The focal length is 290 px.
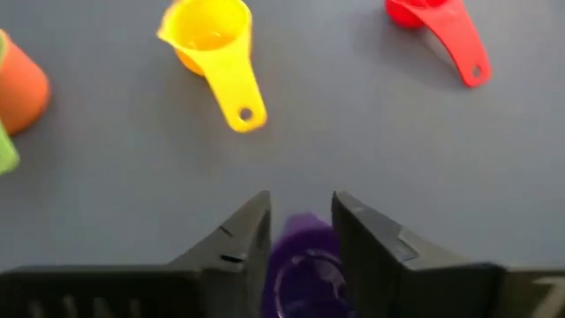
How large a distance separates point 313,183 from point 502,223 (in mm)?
140

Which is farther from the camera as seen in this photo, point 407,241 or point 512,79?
point 512,79

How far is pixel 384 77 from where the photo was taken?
0.262 meters

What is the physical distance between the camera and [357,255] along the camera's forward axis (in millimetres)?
80

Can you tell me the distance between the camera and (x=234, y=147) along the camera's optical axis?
0.787 ft

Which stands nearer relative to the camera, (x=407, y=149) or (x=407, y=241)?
(x=407, y=241)

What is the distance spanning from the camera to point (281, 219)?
0.706 feet

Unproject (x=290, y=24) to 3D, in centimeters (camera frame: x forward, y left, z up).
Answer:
(29.2, -1.1, 13.8)

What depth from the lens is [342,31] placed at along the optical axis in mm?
285

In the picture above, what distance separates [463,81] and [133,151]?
29.4 cm

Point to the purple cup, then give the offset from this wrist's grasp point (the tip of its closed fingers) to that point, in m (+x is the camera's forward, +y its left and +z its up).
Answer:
(304, 264), offset (0.082, -0.005, -0.051)

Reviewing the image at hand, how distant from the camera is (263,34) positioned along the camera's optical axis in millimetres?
288

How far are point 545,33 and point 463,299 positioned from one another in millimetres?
355

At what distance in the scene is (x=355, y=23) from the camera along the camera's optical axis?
289 millimetres

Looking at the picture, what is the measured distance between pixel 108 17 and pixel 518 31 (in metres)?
0.417

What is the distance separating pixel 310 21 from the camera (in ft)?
0.959

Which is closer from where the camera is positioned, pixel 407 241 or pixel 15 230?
pixel 407 241

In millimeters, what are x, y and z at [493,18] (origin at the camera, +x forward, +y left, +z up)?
(284, -213, 141)
